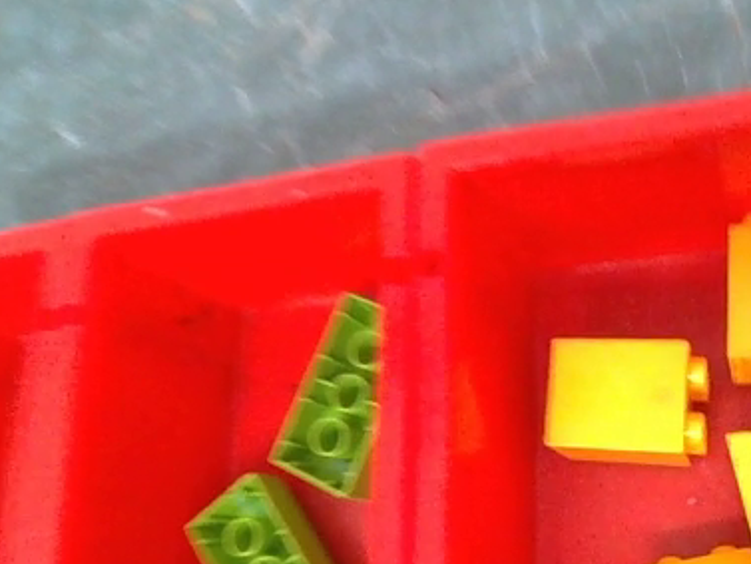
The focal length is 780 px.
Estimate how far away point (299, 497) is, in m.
0.284
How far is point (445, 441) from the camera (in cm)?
18.7
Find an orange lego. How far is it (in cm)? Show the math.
Location: (618, 393)
Edge pixels: (626, 339), (626, 461)
Size in pixels = 461 − 339 = 122 px
Physical size ≈ 3.4 cm
Distance from the camera = focal length × physical size ÷ size in pixels = 780 × 3.4 ÷ 122 = 21.7 cm
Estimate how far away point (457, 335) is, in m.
0.198
